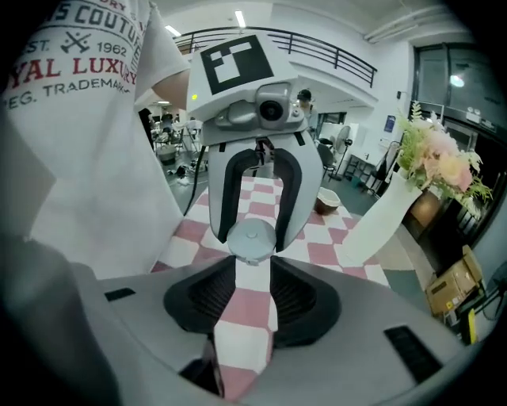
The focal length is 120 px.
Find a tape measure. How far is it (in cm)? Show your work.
Location: (251, 241)
Opposite edges: (228, 235), (274, 244)
Size in the image = sqrt((274 - 228)^2 + (244 - 235)^2) = 47 px
Actual size: about 4.9 cm
Distance from the camera = focal length * actual size / size in the image = 120 * 4.9 / 47 = 12.5 cm
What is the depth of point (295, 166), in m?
0.112
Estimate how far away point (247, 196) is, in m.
0.437
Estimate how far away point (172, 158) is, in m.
2.489
